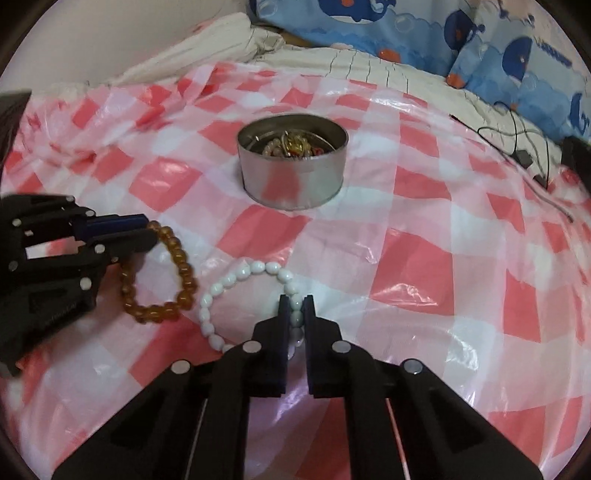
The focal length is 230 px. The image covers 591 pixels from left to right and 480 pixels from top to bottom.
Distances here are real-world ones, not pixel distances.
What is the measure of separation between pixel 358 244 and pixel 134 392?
0.17 meters

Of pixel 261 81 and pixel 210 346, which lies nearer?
pixel 210 346

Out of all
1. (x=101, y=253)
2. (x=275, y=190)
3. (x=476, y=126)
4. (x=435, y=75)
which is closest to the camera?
(x=101, y=253)

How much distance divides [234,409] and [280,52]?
35.44 inches

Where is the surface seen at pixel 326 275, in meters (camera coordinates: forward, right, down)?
(0.137, 0.019, 0.021)

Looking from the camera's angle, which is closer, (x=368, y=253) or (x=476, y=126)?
(x=368, y=253)

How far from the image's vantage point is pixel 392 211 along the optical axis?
16.5 cm

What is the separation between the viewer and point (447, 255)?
0.14 meters

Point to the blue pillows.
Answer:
[414, 31]

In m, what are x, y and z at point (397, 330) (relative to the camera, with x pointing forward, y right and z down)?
(0.111, 0.057, 0.050)

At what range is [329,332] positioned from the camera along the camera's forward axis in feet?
0.29

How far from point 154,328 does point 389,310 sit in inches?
5.57

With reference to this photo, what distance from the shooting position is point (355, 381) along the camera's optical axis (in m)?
0.06

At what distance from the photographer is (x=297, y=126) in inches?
8.61

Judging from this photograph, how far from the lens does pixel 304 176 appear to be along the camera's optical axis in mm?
166

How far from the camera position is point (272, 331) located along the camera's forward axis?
8.9 centimetres

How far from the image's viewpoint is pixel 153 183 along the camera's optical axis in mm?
169

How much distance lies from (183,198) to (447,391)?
0.20 meters
